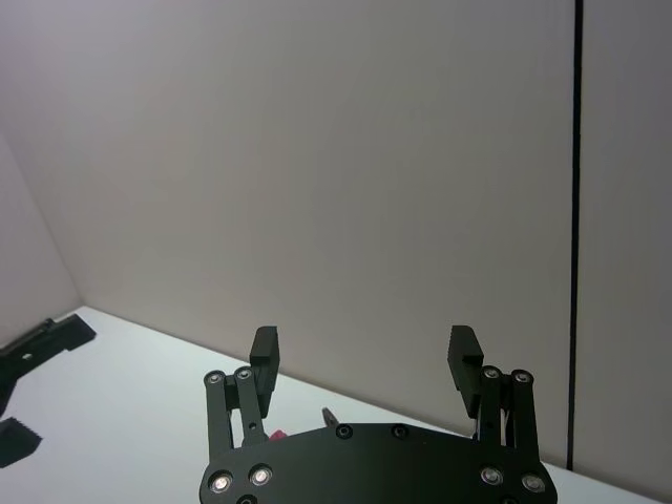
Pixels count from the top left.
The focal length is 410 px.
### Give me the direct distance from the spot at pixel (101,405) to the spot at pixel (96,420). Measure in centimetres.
3.0cm

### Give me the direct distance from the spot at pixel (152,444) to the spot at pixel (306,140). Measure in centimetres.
39.6cm

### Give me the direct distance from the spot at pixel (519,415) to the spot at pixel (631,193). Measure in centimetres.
19.5cm

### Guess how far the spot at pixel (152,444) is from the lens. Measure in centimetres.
48.4cm

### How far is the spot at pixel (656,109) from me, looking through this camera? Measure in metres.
0.232m

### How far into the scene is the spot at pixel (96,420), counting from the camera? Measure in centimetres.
54.4cm

